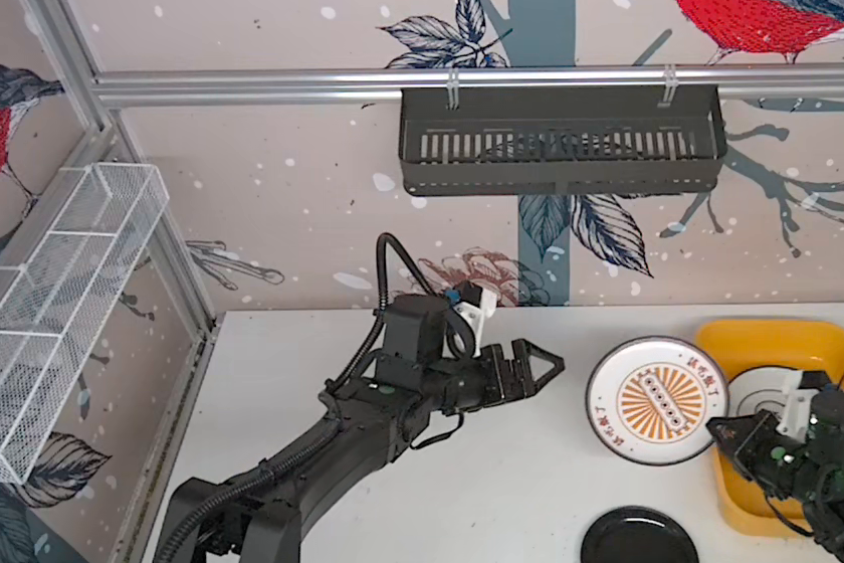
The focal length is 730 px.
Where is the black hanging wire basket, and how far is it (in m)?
(466, 142), 1.078 m
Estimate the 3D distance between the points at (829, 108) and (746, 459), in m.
0.523
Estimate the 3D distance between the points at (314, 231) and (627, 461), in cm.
61.6
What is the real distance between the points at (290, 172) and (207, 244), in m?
0.207
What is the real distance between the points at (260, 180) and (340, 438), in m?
0.614
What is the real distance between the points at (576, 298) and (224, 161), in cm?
58.9
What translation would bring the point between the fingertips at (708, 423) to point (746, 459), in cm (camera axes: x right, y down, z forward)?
1.5, 3.3, -9.9
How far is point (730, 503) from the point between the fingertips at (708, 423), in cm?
10.7
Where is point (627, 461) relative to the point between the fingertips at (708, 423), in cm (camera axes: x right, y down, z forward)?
-10.2, 4.6, -0.8
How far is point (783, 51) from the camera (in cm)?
94.4
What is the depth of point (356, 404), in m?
0.684
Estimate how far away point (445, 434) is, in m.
0.789
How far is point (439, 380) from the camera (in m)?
0.775
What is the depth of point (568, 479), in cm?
98.4
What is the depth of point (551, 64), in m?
0.963
